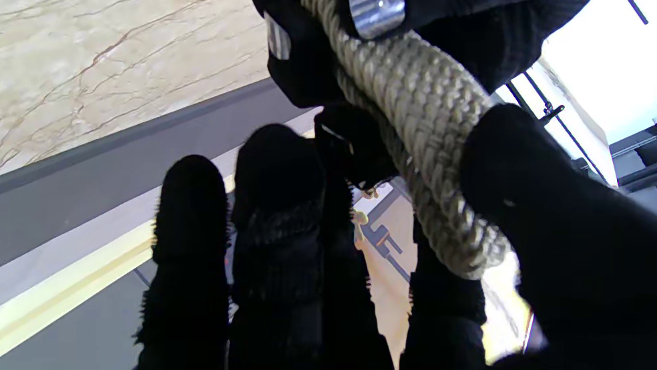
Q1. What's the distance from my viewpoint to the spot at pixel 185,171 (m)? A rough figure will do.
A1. 0.10

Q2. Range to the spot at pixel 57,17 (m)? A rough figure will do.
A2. 0.25

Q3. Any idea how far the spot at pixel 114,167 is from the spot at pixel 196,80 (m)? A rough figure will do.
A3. 0.14

